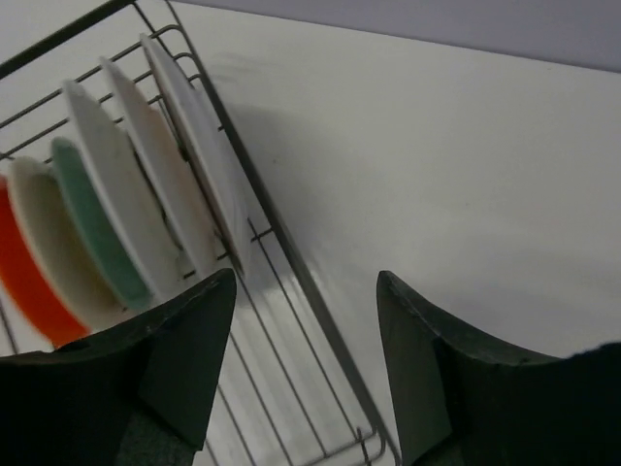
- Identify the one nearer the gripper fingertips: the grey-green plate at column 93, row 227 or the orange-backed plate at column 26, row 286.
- the grey-green plate
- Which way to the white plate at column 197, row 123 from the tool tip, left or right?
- left
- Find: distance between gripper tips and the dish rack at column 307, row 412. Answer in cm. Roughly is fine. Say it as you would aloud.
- twenty-three centimetres
